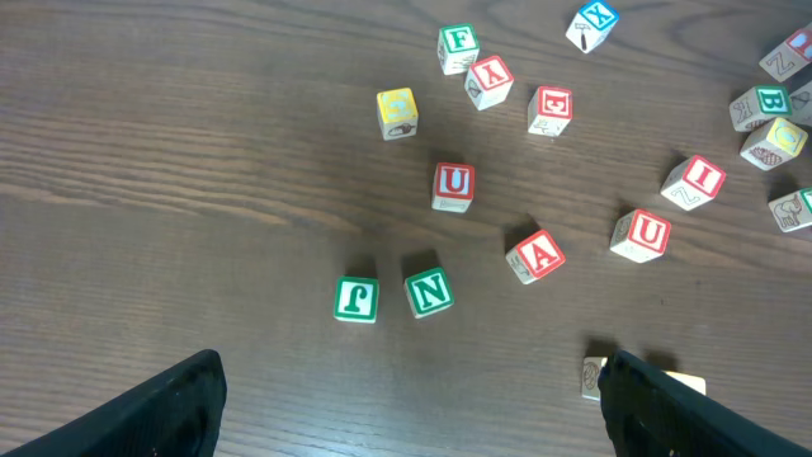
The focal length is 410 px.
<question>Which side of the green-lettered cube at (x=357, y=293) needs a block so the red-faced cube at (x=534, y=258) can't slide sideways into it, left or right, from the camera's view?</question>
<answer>right</answer>
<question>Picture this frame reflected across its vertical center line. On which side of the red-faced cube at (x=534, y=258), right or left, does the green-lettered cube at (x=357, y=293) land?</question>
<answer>right</answer>
